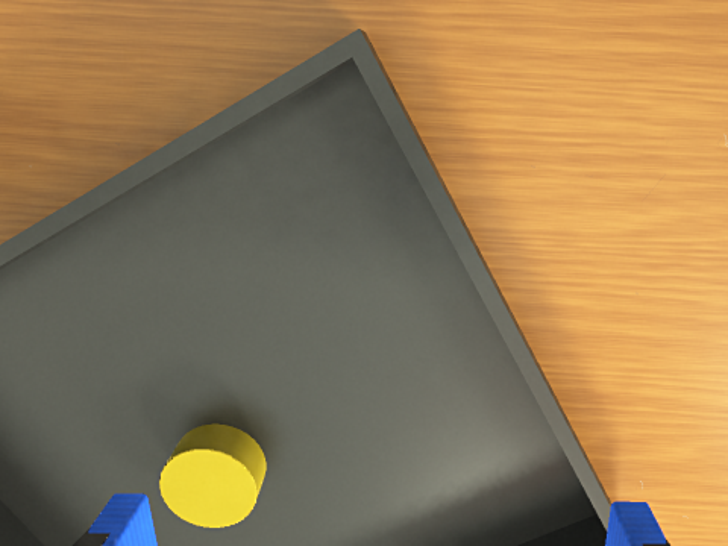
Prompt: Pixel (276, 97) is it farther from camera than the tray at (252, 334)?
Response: No

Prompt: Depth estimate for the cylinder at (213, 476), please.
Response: ~30.5 centimeters

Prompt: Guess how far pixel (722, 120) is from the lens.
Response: ~25.0 centimeters

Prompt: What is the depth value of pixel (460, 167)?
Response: ~26.6 centimeters

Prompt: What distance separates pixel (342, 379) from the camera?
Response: ~30.6 centimeters

